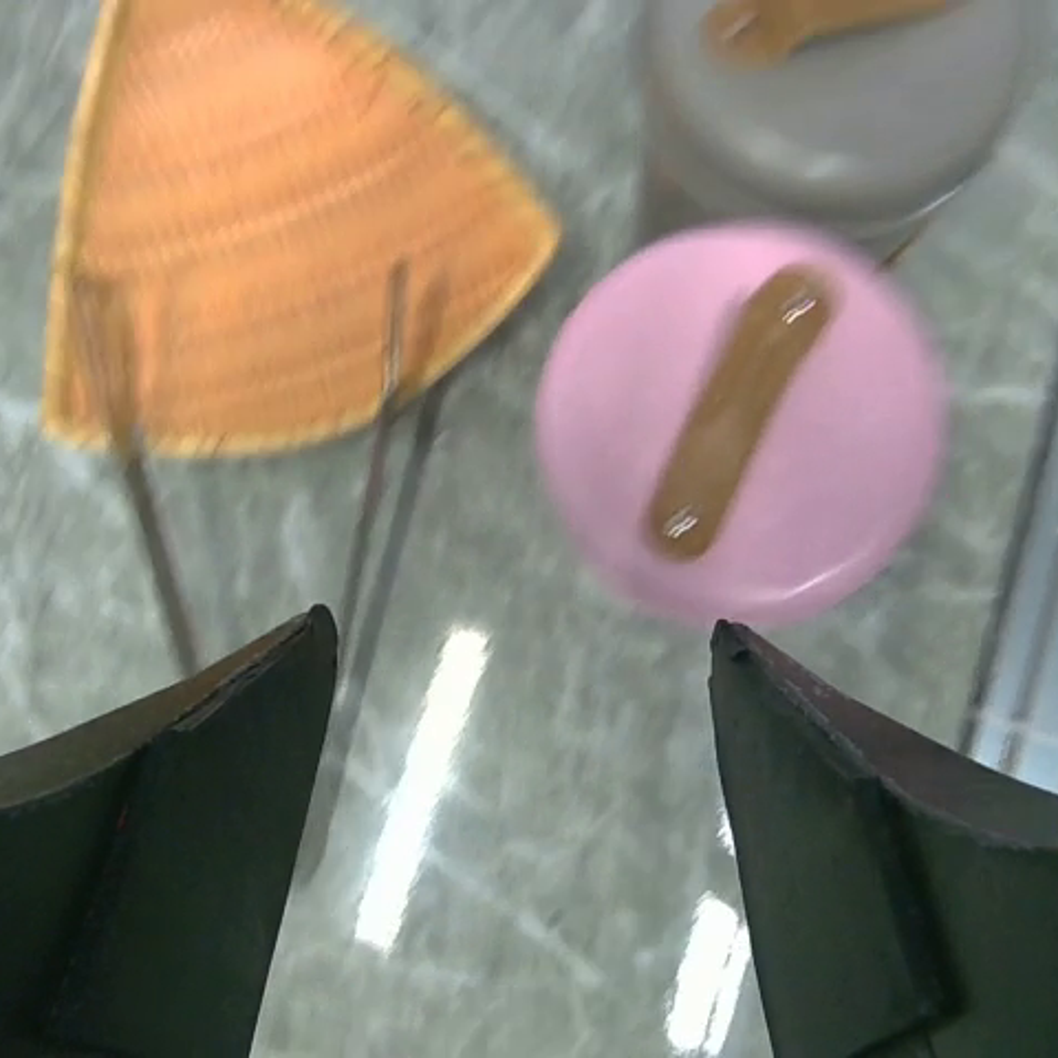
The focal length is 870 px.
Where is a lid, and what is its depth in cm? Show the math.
Location: (834, 486)
Edge pixels: (536, 425), (942, 425)
Size in pixels = 942 − 536 = 406 px
Actual size ≈ 10.4 cm
Distance from the camera = focal length × actual size / size in pixels = 870 × 10.4 / 406 = 22.3 cm
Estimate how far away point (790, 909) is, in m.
0.099
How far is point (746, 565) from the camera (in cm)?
21.9
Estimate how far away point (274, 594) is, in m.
0.388
